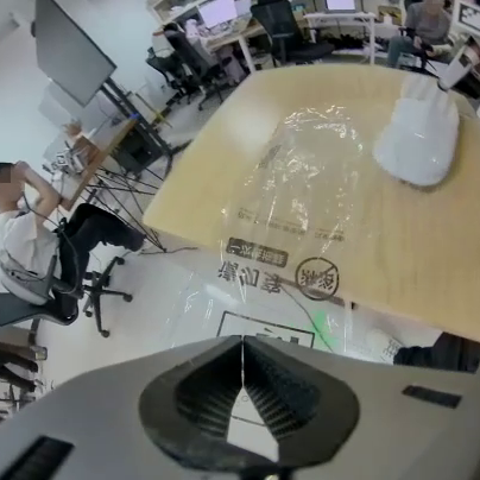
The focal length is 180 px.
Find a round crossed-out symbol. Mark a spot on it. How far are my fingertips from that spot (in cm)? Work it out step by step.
Where the fingertips would meet: pixel (252, 333), depth: about 11.0 cm
Round crossed-out symbol: pixel (319, 277), depth: about 17.8 cm
Forward = object depth - fingertip depth = 17.8 - 11.0 = 6.8 cm
Right of the fingertips: about 7.5 cm
Down from the fingertips: about -2.5 cm
Distance = sqrt(forward^2 + right^2 + down^2) = sqrt(6.8^2 + 7.5^2 + (-2.5)^2) = 10.4 cm
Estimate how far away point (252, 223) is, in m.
0.230
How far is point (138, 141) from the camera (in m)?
1.792
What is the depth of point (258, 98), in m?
0.366
